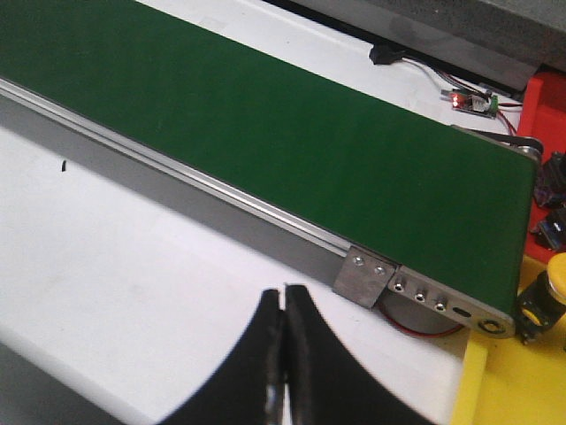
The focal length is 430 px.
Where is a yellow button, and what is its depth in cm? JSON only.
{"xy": [557, 265], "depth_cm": 29.3}
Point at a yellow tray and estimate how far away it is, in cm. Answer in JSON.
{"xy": [514, 381], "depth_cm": 32.0}
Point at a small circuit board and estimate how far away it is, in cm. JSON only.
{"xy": [469, 102], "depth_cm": 49.0}
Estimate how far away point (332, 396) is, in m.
0.067
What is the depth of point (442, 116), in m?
0.484
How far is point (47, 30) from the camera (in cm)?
38.9
